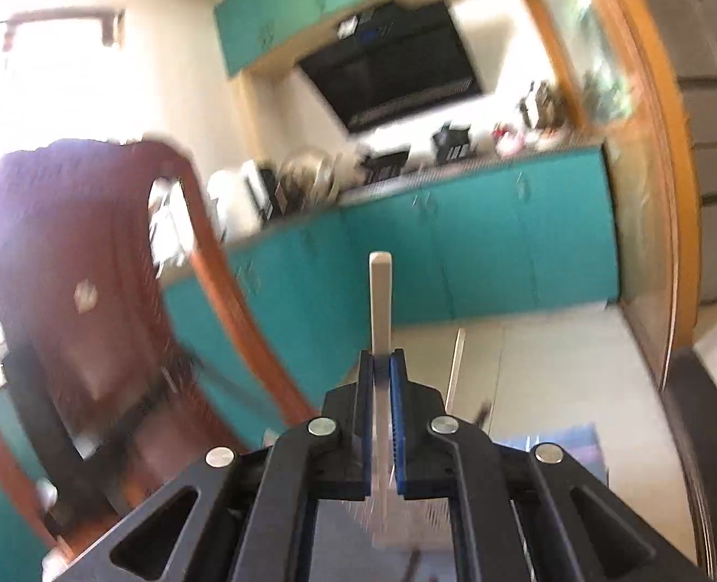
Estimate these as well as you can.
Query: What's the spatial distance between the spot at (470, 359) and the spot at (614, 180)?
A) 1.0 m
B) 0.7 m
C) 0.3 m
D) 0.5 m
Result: A) 1.0 m
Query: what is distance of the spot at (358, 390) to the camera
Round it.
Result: 0.1 m
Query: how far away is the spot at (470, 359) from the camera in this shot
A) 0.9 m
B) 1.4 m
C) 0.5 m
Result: B) 1.4 m
